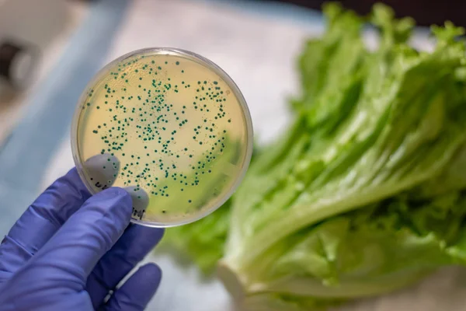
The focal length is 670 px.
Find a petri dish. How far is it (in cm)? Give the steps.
Position in the image: (163, 134)
Edge pixels: (84, 92), (242, 176)
Span in pixels = √((242 − 84)² + (176 − 92)²) = 179 px
True span ≈ 9.2 cm
Distance = focal length × true span ÷ span in pixels = 670 × 9.2 ÷ 179 = 34.4 cm
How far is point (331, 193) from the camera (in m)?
0.387
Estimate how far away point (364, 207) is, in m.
0.397
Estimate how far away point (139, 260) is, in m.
0.394
